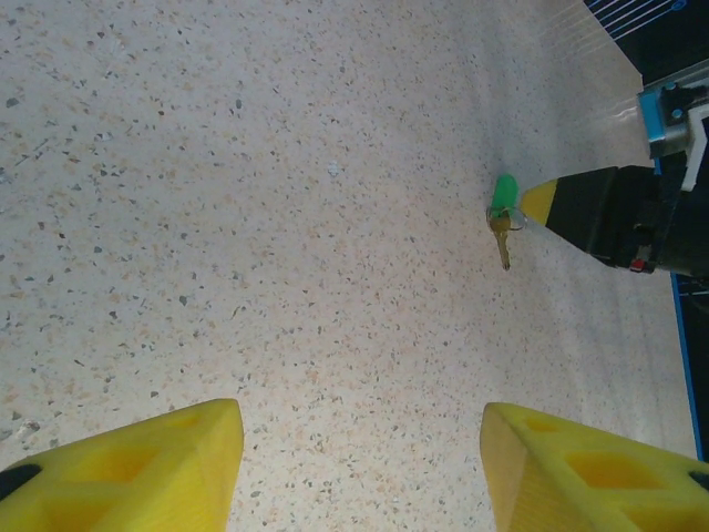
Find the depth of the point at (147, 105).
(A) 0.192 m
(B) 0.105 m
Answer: A
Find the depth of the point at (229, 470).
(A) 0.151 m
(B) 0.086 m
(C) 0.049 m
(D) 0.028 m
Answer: B
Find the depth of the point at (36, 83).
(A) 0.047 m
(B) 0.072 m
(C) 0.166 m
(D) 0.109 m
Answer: C
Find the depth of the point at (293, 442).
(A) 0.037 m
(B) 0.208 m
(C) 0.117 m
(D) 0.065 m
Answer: B
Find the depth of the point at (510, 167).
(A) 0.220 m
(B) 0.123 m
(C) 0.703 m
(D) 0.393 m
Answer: D
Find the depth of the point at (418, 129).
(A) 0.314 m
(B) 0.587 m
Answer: A
